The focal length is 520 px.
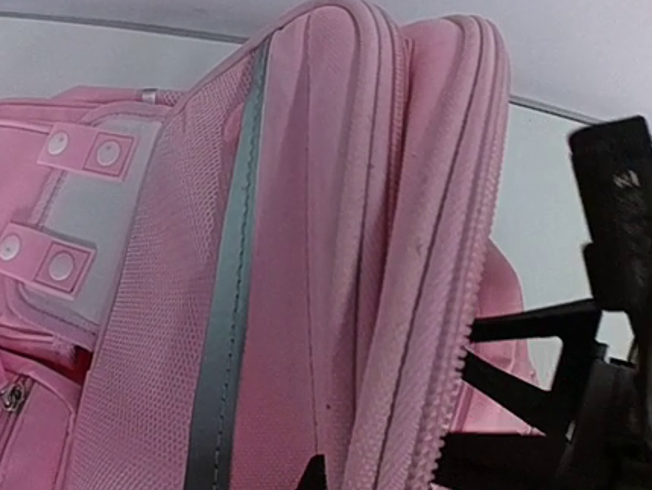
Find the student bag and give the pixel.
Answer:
[324, 233]

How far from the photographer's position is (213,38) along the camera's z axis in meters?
0.485

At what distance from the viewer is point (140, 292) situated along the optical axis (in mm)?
170

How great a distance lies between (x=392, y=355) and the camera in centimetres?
8.0

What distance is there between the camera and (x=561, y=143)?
54.8 centimetres

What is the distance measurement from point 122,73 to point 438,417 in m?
0.445

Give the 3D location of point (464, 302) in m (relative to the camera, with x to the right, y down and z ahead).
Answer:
(0.023, 0.009, 0.083)

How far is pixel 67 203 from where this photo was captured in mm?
231

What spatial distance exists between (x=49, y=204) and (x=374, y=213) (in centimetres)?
19.7

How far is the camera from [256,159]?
14.3cm

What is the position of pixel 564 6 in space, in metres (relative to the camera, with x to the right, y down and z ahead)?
(0.241, -0.240, 0.447)

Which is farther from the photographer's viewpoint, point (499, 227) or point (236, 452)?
point (499, 227)

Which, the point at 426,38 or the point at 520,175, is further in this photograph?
the point at 520,175

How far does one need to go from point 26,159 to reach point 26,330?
9.5 cm

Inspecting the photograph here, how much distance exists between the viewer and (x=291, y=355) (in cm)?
12.0

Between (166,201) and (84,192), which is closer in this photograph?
(166,201)

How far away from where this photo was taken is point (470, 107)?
0.320 feet

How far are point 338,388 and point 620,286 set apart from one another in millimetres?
80
